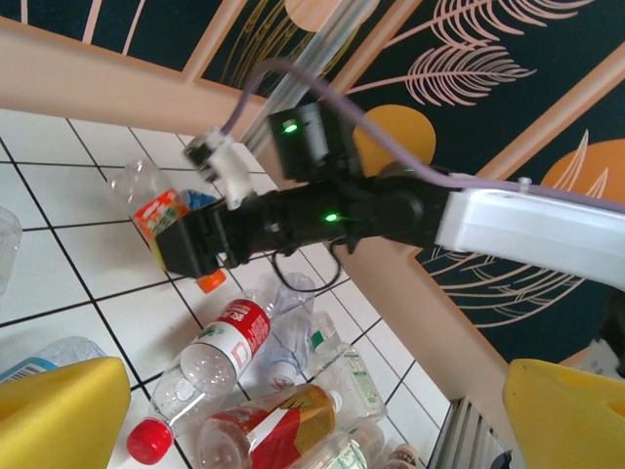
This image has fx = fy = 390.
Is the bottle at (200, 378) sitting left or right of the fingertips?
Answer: My answer: left.
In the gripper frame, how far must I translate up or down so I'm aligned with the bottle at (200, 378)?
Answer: It's 211 millimetres down in the gripper's frame.
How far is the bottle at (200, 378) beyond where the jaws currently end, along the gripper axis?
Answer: 198 millimetres or so.
